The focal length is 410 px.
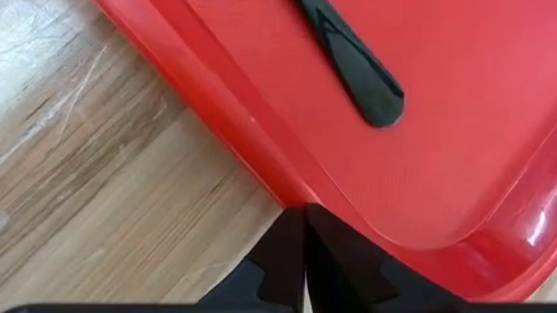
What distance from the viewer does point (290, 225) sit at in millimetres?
90

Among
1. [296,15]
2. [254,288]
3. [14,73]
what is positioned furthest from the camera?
[296,15]

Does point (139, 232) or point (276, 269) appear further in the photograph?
point (139, 232)

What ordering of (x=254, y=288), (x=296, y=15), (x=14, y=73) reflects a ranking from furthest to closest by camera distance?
(x=296, y=15), (x=14, y=73), (x=254, y=288)

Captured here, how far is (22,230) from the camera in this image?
0.10 meters

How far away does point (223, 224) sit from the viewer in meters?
0.13

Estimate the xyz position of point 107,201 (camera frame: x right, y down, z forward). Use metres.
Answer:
(-0.047, 0.013, 0.112)

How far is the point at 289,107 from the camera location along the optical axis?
0.429 feet

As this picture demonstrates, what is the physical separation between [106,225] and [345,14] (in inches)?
3.92

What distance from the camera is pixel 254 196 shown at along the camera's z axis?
0.430 feet

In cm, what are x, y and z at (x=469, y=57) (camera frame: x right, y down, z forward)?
(7.4, -3.8, 16.2)

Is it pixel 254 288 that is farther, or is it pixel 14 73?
pixel 14 73

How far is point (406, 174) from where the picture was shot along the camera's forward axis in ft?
0.50

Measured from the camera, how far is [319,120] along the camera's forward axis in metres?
0.14

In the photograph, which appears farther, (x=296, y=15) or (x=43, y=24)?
(x=296, y=15)

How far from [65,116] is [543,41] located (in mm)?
189

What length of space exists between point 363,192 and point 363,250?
69 mm

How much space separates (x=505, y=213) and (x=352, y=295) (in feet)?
0.44

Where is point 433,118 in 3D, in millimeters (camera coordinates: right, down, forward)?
(58, -14, 156)

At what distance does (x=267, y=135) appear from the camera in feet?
0.35

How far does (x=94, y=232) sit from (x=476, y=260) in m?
0.14

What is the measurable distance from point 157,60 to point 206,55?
0.042 feet

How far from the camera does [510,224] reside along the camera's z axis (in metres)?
0.17
